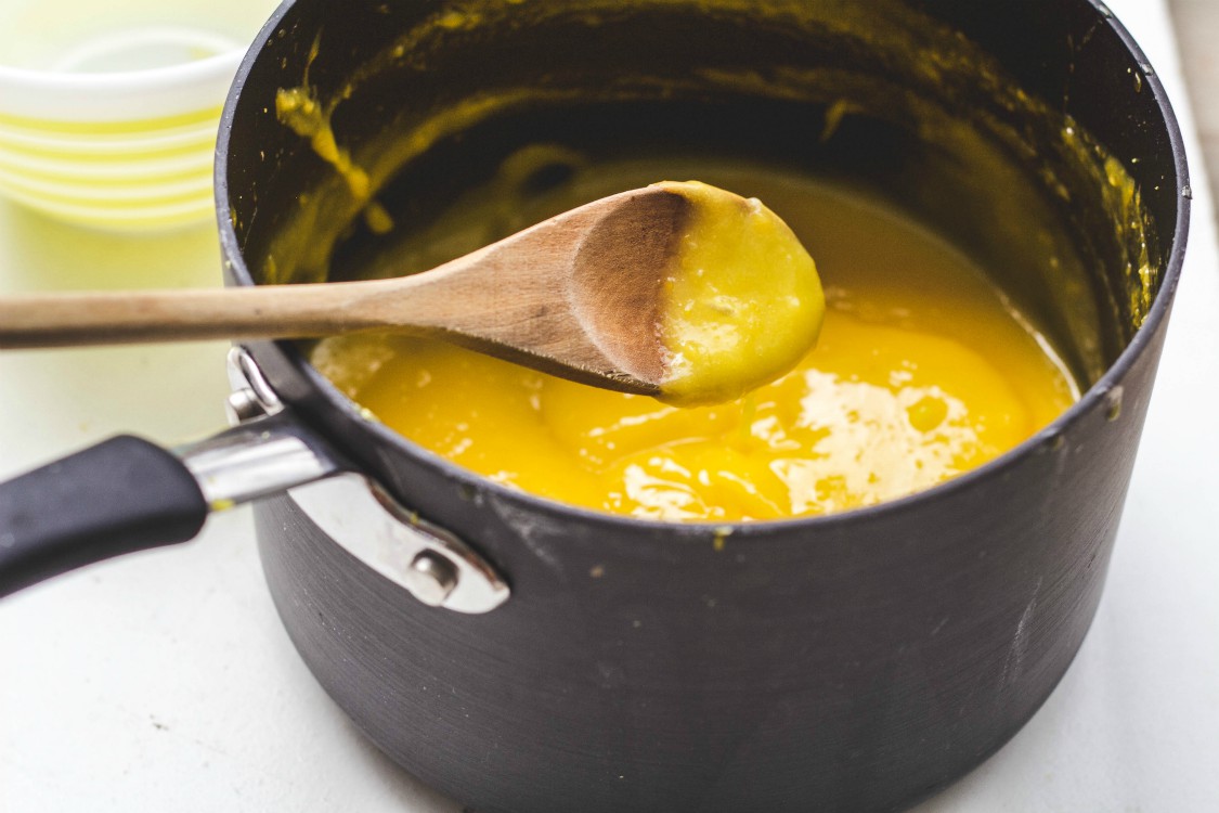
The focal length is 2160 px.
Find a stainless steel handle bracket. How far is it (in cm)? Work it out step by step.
Location: (335, 499)
Opposite edges: (228, 411), (496, 606)
Size in the image = sqrt((496 - 228)^2 + (606 - 411)^2) = 331 px
Actual size ≈ 6.0 cm
Distance = focal length * actual size / size in the image = 2160 * 6.0 / 331 = 39.2 cm
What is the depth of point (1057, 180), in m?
0.519
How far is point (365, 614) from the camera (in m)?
0.427
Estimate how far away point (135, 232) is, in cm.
57.0
